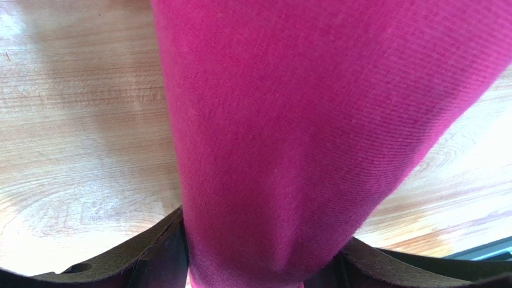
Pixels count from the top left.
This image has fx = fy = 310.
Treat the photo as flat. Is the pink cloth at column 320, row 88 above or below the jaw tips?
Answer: Above.
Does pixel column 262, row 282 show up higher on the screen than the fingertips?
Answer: No.
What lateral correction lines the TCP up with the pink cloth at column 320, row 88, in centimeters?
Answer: Right 1.6 cm.
